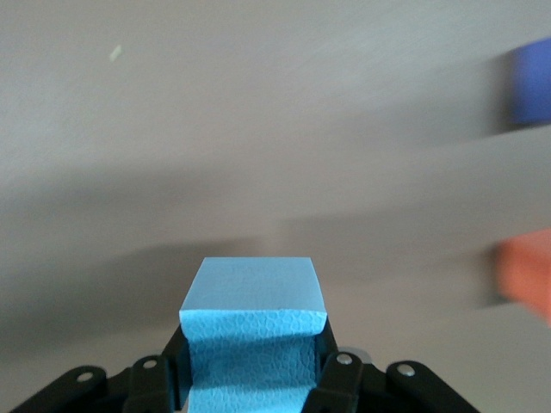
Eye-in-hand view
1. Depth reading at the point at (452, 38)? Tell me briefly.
I'd say 25.4cm.
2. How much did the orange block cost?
I can't tell what the orange block cost from a photo.
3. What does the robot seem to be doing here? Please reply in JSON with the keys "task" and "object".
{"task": "gripping or picking up a block", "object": "light blue block"}
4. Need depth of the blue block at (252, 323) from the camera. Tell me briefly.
It's 12.9cm away.
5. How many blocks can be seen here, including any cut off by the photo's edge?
Three blocks can be seen.
